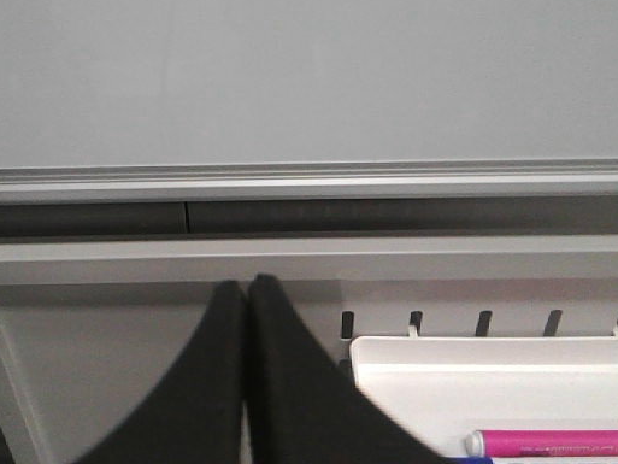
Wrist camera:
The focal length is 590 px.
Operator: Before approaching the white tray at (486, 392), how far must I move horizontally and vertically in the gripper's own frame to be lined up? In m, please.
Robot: Right by 0.136 m and down by 0.170 m
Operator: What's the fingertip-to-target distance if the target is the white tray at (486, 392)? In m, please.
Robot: Approximately 0.277 m
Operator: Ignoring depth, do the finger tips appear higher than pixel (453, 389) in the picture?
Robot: Yes
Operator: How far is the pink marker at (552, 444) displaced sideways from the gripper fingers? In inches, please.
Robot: Right by 6.2 in
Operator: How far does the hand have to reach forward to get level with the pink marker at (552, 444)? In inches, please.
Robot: Approximately 5.3 in
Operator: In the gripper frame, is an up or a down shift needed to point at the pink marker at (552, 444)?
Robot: Down
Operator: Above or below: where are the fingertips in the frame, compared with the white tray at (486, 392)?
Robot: Above
